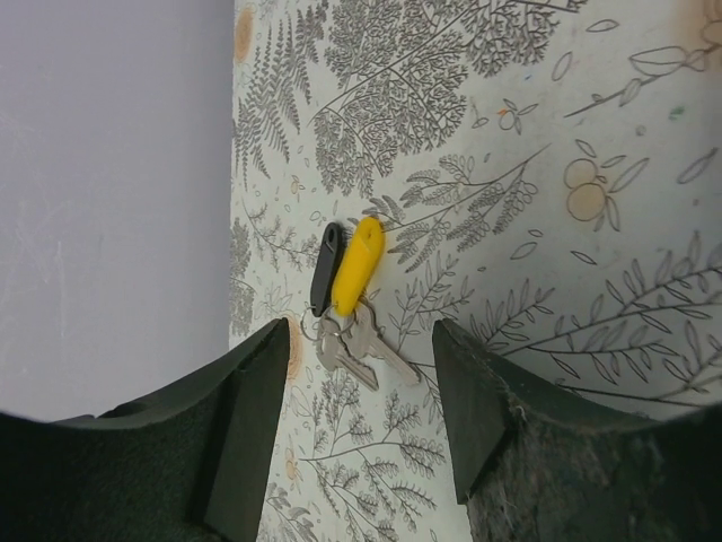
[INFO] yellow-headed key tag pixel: x=359, y=265
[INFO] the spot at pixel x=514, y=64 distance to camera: 12.9 cm
